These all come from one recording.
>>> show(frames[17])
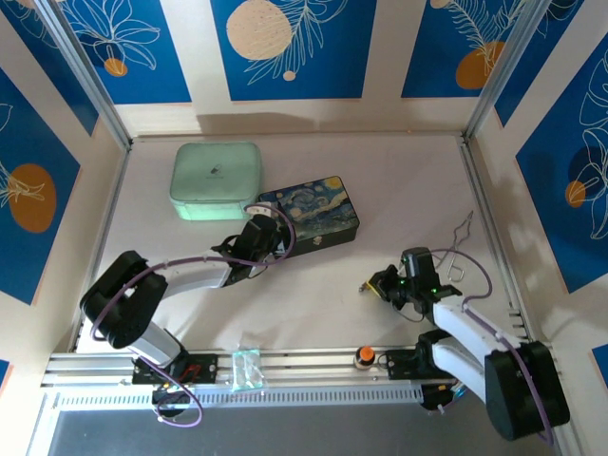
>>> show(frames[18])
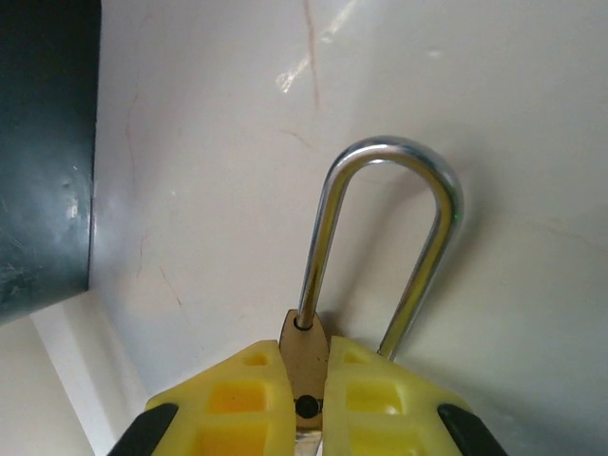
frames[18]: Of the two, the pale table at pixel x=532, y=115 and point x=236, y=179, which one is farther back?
Point x=236, y=179, it's more distant.
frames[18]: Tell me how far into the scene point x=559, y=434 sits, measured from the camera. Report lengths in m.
0.067m, roughly.
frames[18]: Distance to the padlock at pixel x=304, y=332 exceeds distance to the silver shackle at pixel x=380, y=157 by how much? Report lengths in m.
0.027m, approximately.
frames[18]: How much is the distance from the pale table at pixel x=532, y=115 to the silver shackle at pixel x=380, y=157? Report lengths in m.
They're about 0.023m apart.
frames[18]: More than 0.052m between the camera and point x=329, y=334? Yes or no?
Yes.
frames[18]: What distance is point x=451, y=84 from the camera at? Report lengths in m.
Approximately 0.061m.
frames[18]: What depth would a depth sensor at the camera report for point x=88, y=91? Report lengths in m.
About 0.156m from the camera.
